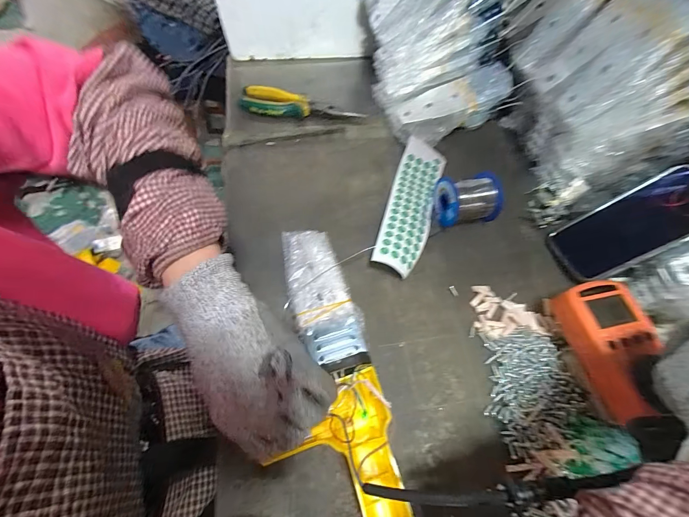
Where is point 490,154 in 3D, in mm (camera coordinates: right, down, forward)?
(235, -167, 485)

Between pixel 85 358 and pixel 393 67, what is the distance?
1.665 feet

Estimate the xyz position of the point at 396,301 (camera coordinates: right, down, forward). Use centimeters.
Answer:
(6.1, 5.1, 35.5)

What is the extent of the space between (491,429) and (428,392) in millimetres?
67

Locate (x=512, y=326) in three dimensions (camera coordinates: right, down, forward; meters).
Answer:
(0.192, 0.077, 0.343)

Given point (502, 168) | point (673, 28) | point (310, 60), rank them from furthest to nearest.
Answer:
1. point (310, 60)
2. point (502, 168)
3. point (673, 28)

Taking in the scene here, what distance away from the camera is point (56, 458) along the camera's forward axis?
0.18 m

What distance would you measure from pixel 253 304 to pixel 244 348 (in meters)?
0.03

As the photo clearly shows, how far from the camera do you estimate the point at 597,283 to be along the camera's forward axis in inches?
12.08

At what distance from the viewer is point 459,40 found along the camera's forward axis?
0.43 m

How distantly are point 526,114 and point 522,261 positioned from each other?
0.25 metres

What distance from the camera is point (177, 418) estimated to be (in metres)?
0.38

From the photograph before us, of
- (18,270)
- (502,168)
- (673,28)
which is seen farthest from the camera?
(502,168)

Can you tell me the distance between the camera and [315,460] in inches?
11.21

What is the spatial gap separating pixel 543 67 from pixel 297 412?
0.50 meters

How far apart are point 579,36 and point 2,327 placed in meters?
0.62

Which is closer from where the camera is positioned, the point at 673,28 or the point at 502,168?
the point at 673,28

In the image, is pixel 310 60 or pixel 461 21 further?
pixel 310 60

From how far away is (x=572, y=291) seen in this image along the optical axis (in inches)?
11.91

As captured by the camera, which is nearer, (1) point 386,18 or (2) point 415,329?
(2) point 415,329

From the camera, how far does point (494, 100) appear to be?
44.1 centimetres

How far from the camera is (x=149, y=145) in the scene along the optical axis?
249 mm

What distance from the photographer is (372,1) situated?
0.43 meters
